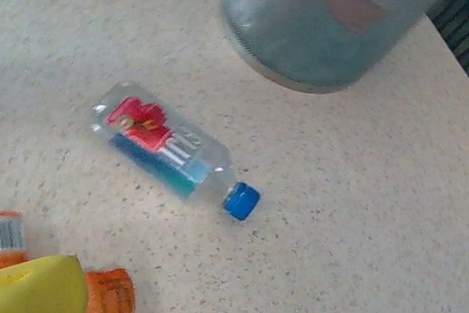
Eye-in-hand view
Taking the blue cap @ <244, 197> as the fixed target, in which direction, right or left, must the bottle @ <138, 124> travel within the frame? Answer: right
Up or down in the image: which way must the bottle @ <138, 124> move to reach the blue cap @ <244, 197>? Answer: down
Advancing 10 centimetres: do the gripper fingertips stop short of the bottle @ <138, 124>? Answer: yes
